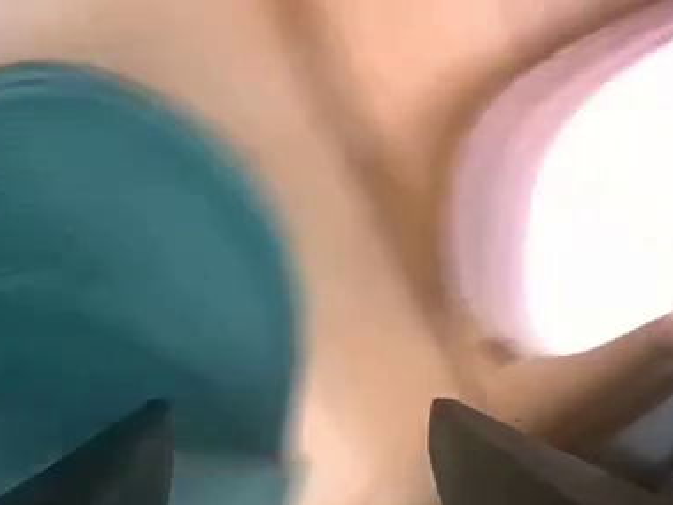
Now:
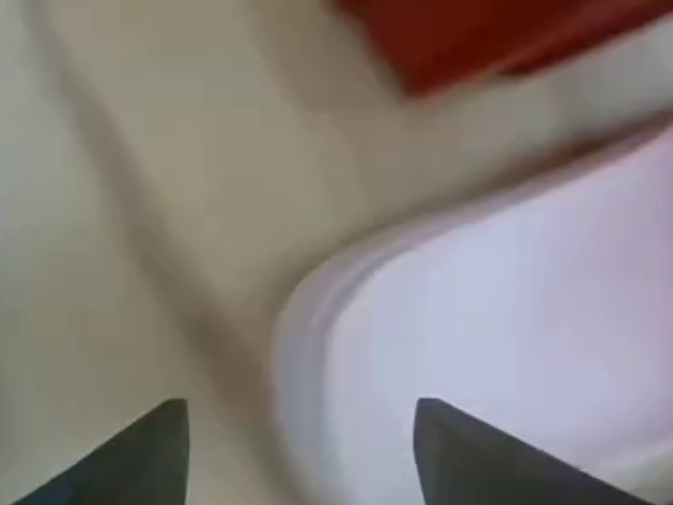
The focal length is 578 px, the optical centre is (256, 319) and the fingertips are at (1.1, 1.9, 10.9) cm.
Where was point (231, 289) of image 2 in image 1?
[393, 119]
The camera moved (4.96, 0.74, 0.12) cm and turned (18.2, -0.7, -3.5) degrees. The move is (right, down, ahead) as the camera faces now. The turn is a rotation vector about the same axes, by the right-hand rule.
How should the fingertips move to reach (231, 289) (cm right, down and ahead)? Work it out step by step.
Match in image 1: (393, 119)
Lens distortion: small
Corrected for the turn = (393, 119) rotated by (-18.2, 0.7, 3.5) degrees = (399, 318)
Disparity in x = 399 - 231 = 168 px
Pixels from centre = 399 - 256 = 143 px
Depth = (focal length * move right - pixels from centre * move ahead) / disparity = (578 * 4.96 - 143 * 0.12) / 168 = (2866.88 - 17.16) / 168 = 2849.72 / 168 = 17.0 cm
Right of the camera = (x - centre x) * depth / focal length = (231 - 256) * 17.0 / 578 = -0.7 cm
Down from the camera = (y - centre y) * depth / focal length = (289 - 319) * 17.0 / 578 = -0.9 cm
Offset = (right, down, depth) - fingertips = (-0.7, -0.9, 17.0) - (1.1, 1.9, 10.9) = (-1.8, -2.8, 6.1) cm
Between the fingers? no
